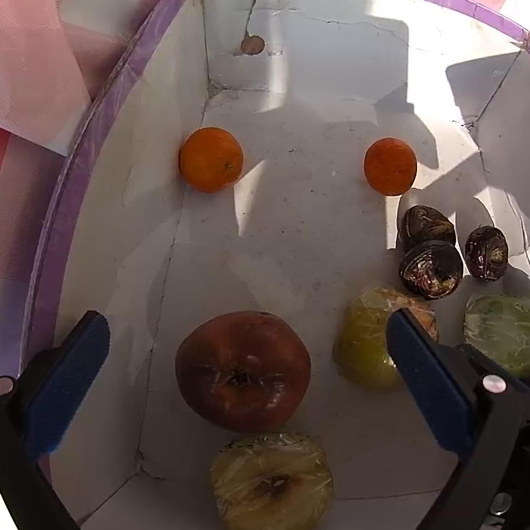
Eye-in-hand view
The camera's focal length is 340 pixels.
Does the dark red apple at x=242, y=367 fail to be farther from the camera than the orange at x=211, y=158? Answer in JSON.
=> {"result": "yes"}
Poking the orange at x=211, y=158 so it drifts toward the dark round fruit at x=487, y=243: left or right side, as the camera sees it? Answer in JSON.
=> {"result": "left"}
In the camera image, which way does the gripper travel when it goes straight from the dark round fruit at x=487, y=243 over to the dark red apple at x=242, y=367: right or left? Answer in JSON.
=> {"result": "left"}
